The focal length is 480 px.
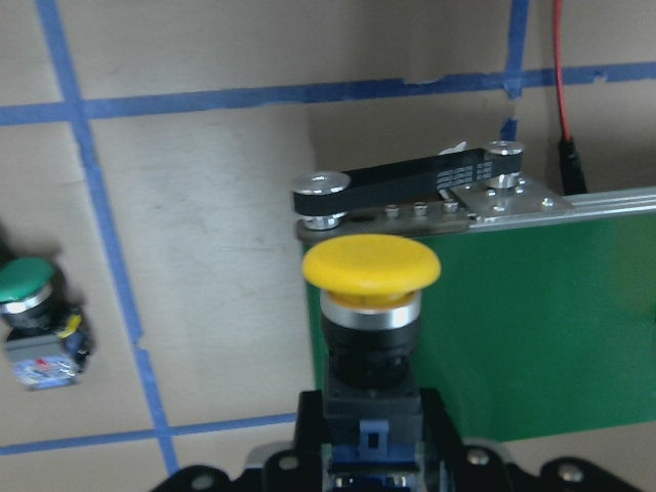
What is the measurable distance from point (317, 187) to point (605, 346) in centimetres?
18.6

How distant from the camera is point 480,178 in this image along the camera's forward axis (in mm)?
237

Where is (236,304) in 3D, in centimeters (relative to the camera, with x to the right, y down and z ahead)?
(-6.2, 3.7, 31.3)

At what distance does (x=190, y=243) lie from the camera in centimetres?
29.0

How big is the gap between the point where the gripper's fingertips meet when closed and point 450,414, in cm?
13.0

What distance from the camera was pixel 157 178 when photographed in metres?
0.270

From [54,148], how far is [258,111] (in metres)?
0.112

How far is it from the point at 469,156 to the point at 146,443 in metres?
0.309

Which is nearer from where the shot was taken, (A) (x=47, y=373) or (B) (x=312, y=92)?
(B) (x=312, y=92)

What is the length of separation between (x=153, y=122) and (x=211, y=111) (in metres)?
0.032

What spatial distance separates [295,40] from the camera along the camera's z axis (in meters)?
0.246

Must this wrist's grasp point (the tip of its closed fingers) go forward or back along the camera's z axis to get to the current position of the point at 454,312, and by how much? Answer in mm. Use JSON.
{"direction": "forward", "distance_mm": 81}

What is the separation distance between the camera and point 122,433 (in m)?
0.351

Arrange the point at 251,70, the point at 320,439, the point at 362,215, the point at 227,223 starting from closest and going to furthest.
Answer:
the point at 320,439
the point at 362,215
the point at 251,70
the point at 227,223

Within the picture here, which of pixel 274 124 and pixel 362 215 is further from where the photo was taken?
pixel 274 124

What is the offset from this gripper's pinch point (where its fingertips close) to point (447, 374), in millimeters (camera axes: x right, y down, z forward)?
(51, 12, 98)

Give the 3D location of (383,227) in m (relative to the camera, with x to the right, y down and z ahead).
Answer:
(0.025, -0.010, 0.221)

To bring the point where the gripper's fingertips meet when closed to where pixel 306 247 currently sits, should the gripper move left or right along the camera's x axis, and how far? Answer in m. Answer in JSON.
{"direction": "left", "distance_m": 0.024}

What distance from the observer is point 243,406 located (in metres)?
0.352

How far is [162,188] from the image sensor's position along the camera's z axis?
27.2 cm

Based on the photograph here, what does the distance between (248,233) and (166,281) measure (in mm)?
62

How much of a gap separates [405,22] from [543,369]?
0.666 ft

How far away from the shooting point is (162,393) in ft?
1.111

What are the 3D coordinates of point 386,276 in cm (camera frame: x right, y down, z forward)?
(1.5, 0.8, 12.9)

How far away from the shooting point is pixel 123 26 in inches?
9.22

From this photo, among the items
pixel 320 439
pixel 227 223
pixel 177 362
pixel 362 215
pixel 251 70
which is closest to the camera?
pixel 320 439
